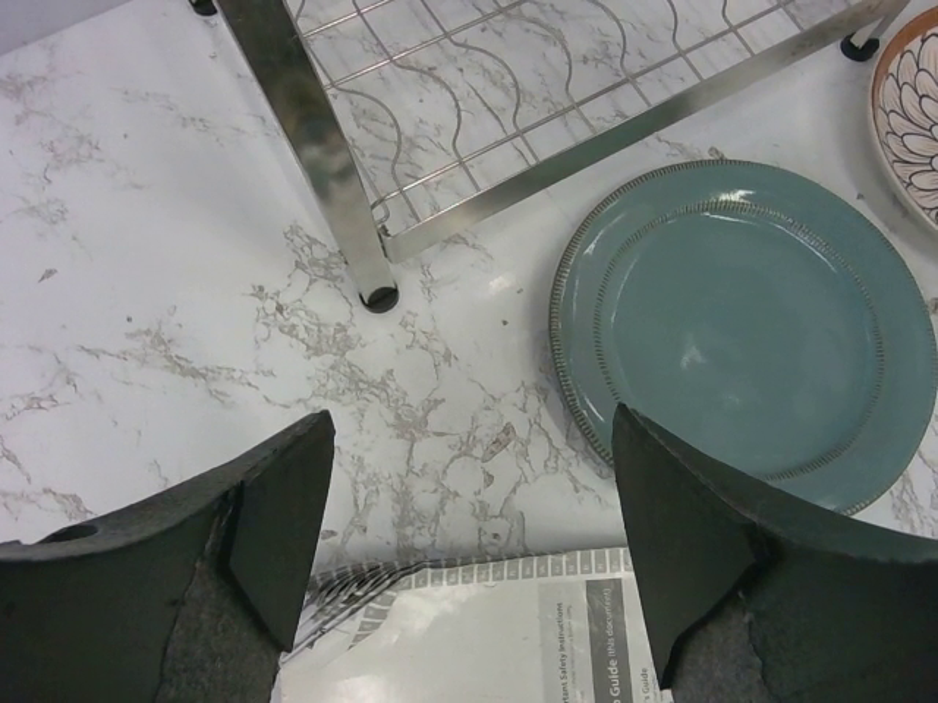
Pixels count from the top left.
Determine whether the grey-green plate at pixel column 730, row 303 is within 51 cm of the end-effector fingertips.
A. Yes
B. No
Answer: A
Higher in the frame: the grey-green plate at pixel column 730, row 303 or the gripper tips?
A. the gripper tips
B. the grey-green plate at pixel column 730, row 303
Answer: B
